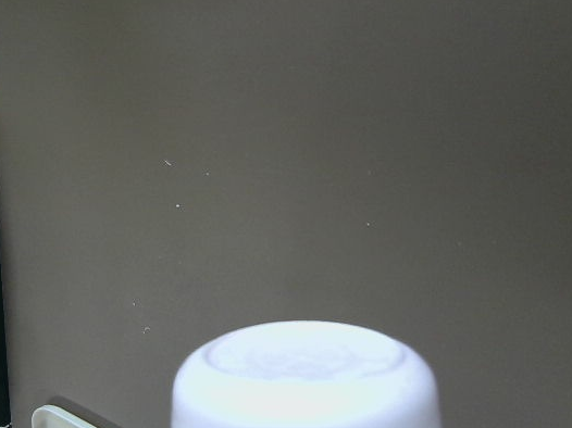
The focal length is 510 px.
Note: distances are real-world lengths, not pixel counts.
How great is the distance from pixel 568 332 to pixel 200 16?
0.32m

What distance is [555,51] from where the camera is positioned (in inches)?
10.94

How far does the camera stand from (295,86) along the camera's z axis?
0.34 metres

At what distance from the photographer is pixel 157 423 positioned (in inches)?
19.74

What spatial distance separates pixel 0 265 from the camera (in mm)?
530

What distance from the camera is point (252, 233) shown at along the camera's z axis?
1.275 ft

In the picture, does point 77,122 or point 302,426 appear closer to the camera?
point 302,426

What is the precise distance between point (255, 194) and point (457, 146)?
146mm

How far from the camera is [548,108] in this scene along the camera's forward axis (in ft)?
0.94

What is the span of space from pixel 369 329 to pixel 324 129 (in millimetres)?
145

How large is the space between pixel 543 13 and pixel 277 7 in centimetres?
15.5

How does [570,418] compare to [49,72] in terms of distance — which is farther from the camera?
[49,72]

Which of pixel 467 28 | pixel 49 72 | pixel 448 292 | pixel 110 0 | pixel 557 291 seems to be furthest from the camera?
pixel 49 72

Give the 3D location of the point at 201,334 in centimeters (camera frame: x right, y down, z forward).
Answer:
(-7.4, 10.6, 44.1)

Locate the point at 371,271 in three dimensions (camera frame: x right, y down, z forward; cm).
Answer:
(6.0, 4.0, 35.9)

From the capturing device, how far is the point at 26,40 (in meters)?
0.42

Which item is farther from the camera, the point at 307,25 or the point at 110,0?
the point at 110,0

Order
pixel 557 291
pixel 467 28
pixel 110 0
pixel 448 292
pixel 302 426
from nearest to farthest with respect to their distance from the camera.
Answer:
pixel 302 426 → pixel 467 28 → pixel 557 291 → pixel 448 292 → pixel 110 0

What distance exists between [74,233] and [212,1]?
0.829ft

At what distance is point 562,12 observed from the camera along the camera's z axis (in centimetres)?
27.1

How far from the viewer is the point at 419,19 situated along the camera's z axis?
0.30m

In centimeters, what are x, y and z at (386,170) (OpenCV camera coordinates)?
(6.5, -2.9, 33.3)

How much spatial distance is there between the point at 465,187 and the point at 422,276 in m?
0.07
